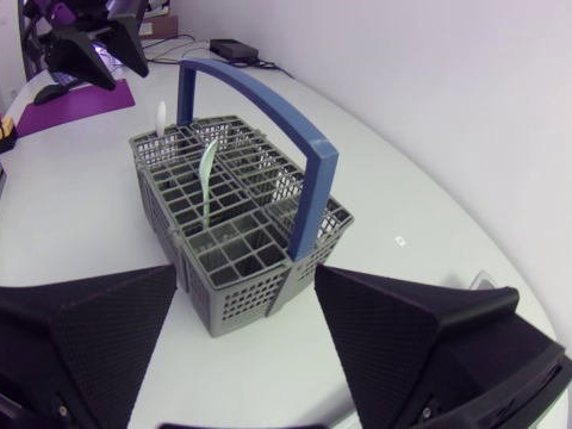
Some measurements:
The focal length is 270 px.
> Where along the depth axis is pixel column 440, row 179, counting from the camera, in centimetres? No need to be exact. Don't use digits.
fifty-nine centimetres
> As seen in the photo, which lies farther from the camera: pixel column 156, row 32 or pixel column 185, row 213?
pixel column 156, row 32
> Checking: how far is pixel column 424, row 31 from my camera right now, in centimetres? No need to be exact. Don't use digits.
forty-seven centimetres
